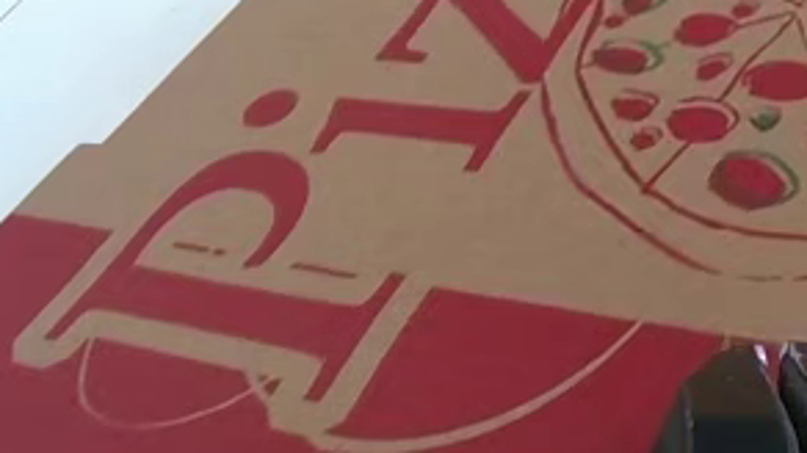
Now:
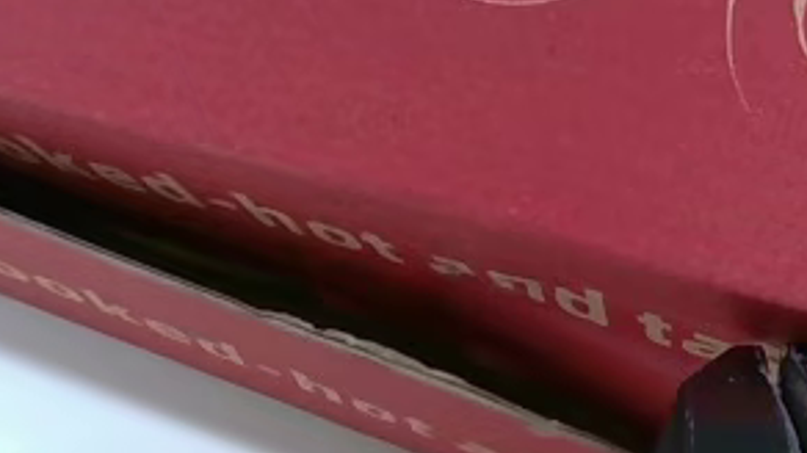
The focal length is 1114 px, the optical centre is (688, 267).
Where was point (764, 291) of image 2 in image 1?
out of view
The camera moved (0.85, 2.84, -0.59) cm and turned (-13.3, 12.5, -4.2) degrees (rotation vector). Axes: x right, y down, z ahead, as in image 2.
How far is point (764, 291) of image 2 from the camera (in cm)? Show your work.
In image 1: out of view, so can't triangulate
Depth by eye ~ 9.0 cm
